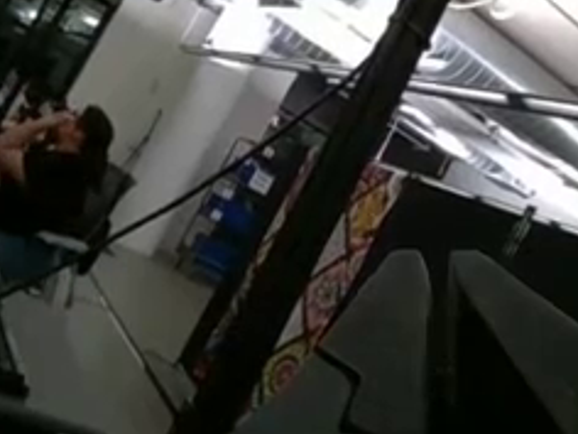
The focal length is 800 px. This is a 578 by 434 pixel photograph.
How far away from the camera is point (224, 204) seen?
568.8 cm

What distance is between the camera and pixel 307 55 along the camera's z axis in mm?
5320

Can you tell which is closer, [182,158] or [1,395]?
[1,395]

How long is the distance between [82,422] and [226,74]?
4.30m

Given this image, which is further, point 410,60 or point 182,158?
point 182,158

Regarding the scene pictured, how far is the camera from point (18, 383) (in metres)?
1.15

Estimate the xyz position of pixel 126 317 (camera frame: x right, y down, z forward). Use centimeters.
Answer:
(-105.5, 64.6, 543.8)

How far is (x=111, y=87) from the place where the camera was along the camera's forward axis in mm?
5065

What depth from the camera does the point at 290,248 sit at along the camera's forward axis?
26.98 inches

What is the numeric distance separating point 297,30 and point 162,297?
78.83 inches

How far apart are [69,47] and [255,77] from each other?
1.20 metres

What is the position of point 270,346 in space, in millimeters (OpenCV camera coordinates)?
(-14, 108, 690)

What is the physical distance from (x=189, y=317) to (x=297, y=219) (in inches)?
192.59

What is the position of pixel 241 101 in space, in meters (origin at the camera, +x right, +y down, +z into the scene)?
(-0.310, -0.777, 5.328)

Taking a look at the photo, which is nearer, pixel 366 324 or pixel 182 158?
pixel 366 324

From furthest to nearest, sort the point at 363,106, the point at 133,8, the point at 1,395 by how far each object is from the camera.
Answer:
the point at 133,8 → the point at 1,395 → the point at 363,106

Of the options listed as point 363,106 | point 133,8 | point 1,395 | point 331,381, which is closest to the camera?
point 331,381

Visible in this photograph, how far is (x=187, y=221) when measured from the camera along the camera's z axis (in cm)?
563.1

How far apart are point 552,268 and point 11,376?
2329mm

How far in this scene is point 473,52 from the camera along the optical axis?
4.64 m

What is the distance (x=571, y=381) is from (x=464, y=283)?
0.03 meters

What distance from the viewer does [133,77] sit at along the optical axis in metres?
5.10

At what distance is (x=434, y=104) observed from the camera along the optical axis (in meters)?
5.28
